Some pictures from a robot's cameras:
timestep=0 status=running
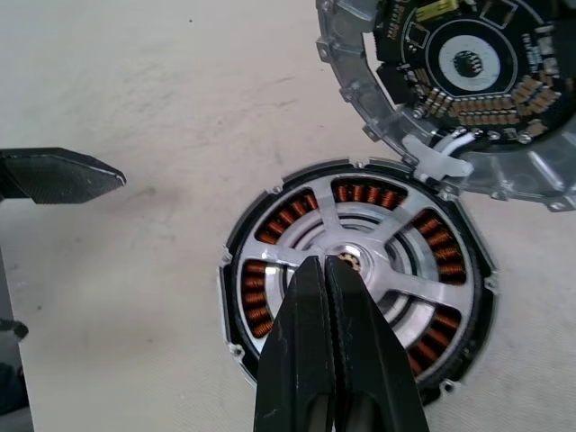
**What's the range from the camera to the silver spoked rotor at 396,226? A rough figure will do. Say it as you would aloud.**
twelve centimetres

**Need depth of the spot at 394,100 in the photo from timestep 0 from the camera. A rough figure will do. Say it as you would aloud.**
twelve centimetres

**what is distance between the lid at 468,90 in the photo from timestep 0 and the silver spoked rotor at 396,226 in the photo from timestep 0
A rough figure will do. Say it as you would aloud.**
five centimetres

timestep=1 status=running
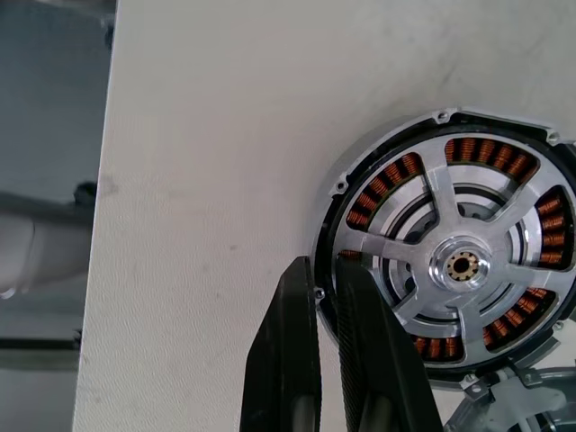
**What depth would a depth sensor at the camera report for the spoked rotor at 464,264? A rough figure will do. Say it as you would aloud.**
ten centimetres

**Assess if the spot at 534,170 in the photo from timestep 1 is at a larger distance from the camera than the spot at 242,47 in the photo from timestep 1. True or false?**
false

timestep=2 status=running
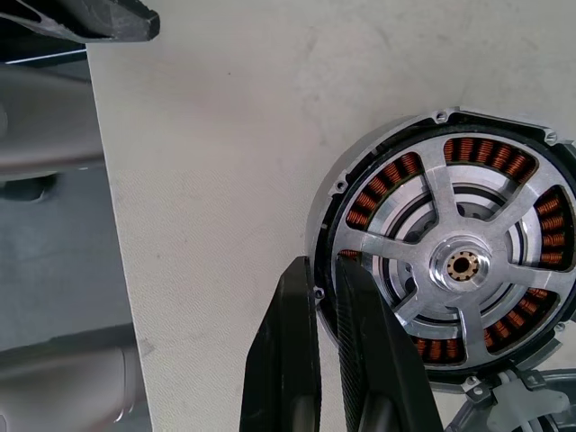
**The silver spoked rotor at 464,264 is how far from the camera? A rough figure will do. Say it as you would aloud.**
ten centimetres

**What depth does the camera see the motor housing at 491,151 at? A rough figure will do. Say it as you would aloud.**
ten centimetres

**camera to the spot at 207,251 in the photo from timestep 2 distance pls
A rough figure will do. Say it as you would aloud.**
fifteen centimetres

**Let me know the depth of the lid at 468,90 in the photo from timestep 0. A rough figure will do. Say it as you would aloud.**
ten centimetres

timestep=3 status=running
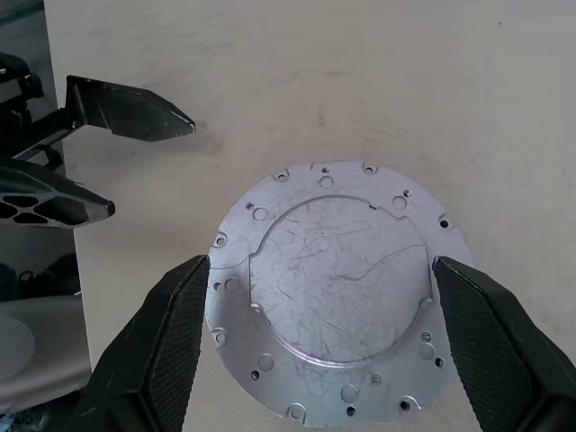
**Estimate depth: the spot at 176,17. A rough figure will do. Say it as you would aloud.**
twenty-nine centimetres

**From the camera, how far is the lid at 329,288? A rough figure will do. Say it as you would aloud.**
eleven centimetres

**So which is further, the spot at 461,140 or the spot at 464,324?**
the spot at 461,140

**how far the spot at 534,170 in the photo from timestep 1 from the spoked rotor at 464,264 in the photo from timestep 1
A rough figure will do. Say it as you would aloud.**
three centimetres

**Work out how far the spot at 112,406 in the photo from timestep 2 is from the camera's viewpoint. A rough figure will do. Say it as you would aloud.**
thirty-three centimetres

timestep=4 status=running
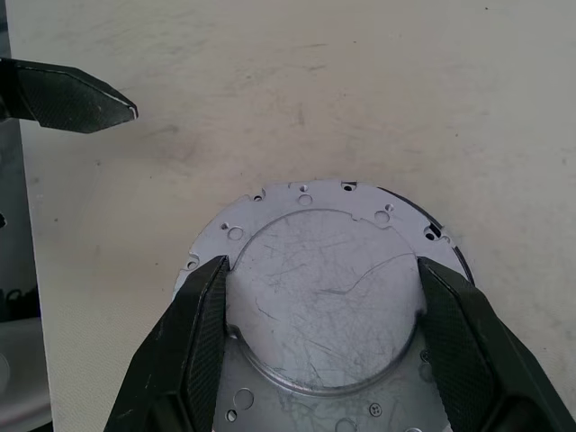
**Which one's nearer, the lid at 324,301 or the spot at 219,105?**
the lid at 324,301

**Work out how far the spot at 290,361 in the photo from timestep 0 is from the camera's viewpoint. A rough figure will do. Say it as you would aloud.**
six centimetres

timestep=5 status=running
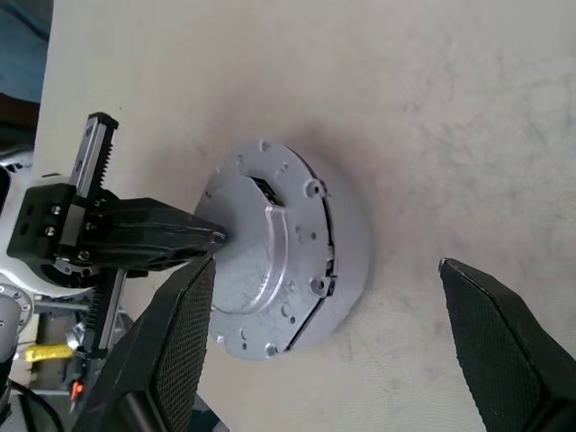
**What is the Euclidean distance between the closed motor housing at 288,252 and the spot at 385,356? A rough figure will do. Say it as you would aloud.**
six centimetres

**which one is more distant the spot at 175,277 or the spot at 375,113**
the spot at 375,113

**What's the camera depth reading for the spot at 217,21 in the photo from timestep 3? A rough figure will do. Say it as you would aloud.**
twenty-eight centimetres

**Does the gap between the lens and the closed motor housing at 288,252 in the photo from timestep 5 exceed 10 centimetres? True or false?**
true

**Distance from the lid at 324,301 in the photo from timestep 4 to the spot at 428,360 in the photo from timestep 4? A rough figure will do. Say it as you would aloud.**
three centimetres

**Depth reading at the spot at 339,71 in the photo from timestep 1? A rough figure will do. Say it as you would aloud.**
thirteen centimetres

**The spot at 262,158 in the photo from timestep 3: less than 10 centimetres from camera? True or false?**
false

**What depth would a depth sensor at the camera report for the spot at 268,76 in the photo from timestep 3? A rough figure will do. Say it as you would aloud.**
twenty-four centimetres

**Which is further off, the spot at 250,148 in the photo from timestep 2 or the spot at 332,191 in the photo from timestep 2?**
the spot at 250,148 in the photo from timestep 2

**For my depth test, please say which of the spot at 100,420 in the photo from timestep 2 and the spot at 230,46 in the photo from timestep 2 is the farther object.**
the spot at 100,420 in the photo from timestep 2

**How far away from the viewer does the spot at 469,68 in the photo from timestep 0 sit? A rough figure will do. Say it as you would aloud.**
nine centimetres

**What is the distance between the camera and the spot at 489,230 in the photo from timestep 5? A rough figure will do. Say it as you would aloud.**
twelve centimetres

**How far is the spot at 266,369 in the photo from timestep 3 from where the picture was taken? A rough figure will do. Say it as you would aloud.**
ten centimetres

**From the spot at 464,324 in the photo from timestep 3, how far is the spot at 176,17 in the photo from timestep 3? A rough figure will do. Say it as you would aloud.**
thirty-one centimetres

